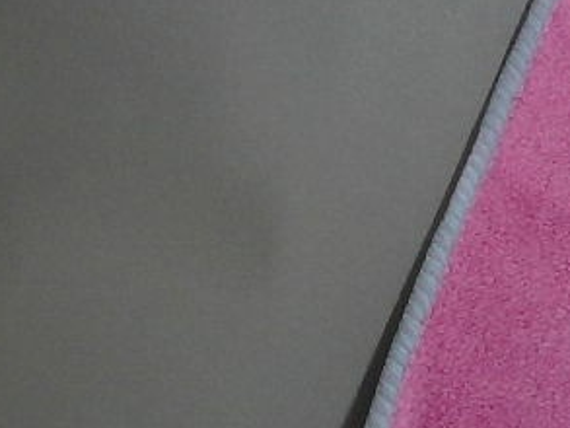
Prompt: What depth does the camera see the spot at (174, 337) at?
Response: ~228 millimetres

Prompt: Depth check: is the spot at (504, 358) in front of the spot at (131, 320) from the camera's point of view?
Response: No

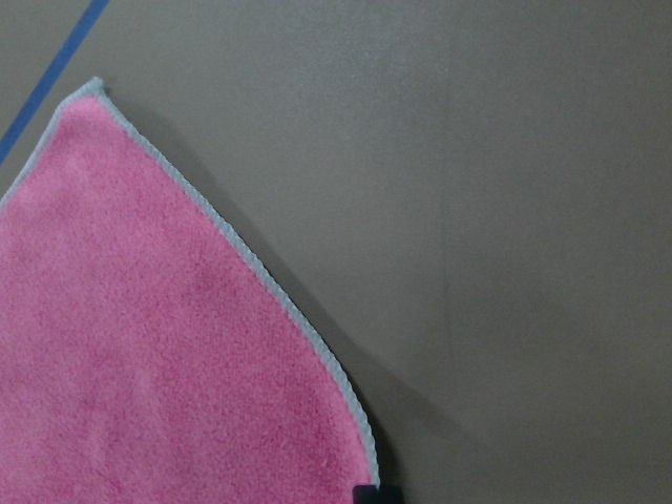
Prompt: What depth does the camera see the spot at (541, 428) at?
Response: ~165 millimetres

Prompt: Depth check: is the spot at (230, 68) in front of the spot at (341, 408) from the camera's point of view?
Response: No

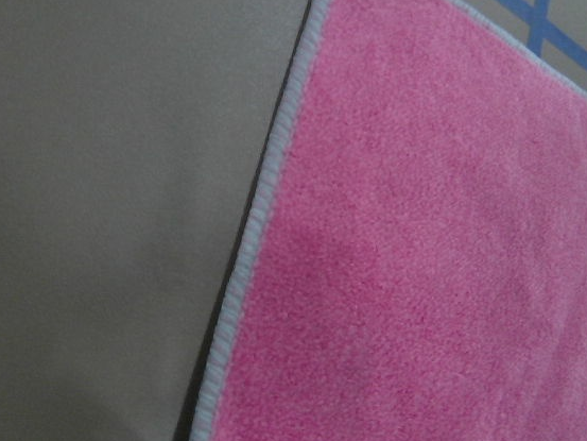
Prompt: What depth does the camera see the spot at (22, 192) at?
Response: ~129 millimetres

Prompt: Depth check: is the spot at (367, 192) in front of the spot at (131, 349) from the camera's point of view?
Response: No

